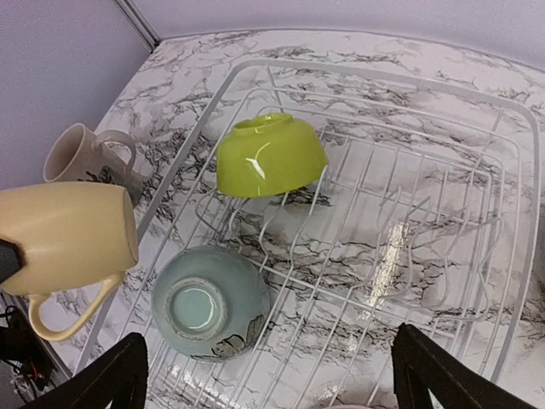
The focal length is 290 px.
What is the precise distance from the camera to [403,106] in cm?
34.3

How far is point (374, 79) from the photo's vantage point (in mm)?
377

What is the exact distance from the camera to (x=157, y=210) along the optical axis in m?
0.40

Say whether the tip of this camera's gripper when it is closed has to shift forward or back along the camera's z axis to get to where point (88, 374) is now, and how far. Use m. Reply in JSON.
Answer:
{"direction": "back", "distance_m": 0.032}

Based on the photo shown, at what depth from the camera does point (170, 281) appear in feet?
0.77

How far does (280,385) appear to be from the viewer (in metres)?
0.26

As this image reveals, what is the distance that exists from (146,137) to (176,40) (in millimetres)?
315

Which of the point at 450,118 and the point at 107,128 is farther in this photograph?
the point at 107,128

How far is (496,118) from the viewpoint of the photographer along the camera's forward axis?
290 mm

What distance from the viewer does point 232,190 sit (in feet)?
0.84

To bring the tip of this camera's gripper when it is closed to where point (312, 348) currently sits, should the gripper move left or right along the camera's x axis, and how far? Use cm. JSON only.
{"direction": "right", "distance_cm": 4.5}

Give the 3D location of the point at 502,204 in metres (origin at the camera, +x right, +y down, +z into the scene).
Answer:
(0.263, 0.002, 0.251)

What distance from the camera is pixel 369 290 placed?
27.0cm

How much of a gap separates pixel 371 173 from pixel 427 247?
10.5 cm

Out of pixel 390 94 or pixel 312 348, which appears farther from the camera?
pixel 390 94

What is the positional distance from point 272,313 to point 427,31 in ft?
1.57

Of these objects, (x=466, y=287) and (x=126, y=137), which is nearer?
(x=466, y=287)

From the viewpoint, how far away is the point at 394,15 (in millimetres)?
386

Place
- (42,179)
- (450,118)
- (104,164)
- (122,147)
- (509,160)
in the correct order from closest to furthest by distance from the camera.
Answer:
1. (509,160)
2. (450,118)
3. (104,164)
4. (122,147)
5. (42,179)

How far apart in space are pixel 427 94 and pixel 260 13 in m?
0.37

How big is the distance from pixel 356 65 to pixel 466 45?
0.20 meters

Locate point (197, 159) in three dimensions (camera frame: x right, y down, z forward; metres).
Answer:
(-0.099, -0.062, 0.418)

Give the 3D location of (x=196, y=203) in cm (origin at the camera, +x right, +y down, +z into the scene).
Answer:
(-9.2, 0.1, 38.6)

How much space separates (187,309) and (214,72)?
43.0 cm

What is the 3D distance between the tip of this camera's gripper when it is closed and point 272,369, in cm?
20.9

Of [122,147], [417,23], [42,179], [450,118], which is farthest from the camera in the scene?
[42,179]

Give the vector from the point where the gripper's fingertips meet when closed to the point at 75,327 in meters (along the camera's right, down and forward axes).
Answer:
(-0.137, 0.038, 0.073)
